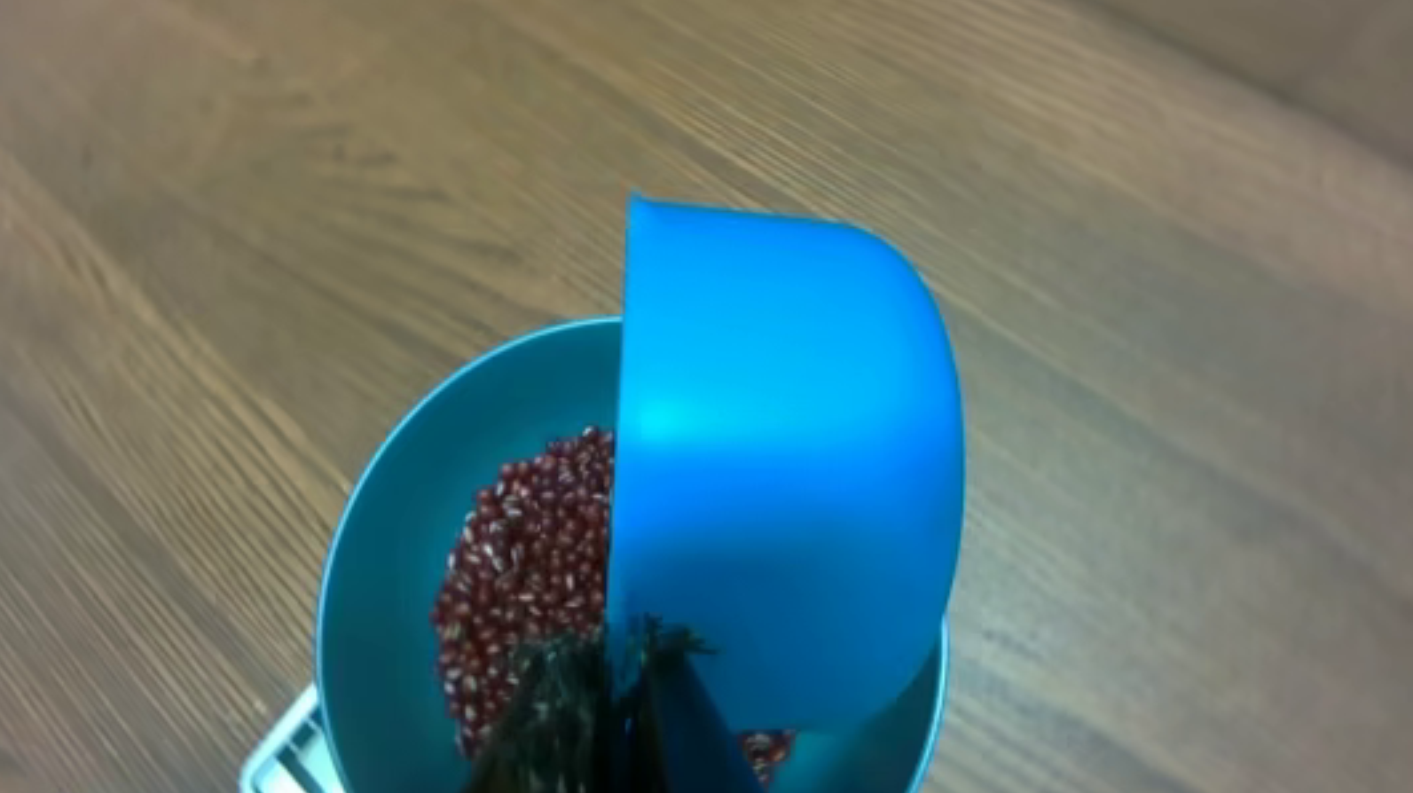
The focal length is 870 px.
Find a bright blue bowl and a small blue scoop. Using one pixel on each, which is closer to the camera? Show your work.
Bright blue bowl: at (530, 392), depth ≈ 27.6 cm
Small blue scoop: at (791, 451), depth ≈ 10.0 cm
Compare the depths: 10.0 < 27.6
Answer: small blue scoop
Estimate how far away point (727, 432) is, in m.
0.099
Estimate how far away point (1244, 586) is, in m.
0.304
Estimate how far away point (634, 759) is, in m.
0.074
